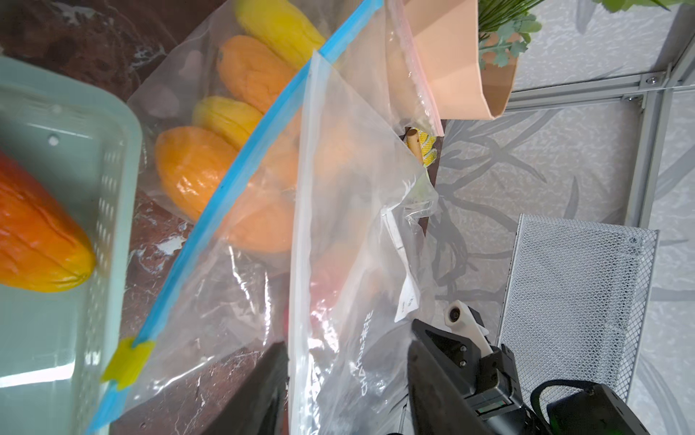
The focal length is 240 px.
> To make the small yellow slider at (128, 358)'s bounding box enclose the zipper at (240, 166) as well, do you extend it on the right or left side?
Right
> Measuring distance in pixels from the image's bottom edge, which of the small yellow slider at (128, 358) or the zipper at (240, 166) is farther?
The zipper
> If the robot grabbed at the view's centre and missed the zipper at (240, 166), on which side of the zipper at (240, 166) did that attempt land, left or right?
Right
> Would the centre of the photo get closer to the small yellow slider at (128, 358) if the small yellow slider at (128, 358) were nudged slightly rightward?
Yes
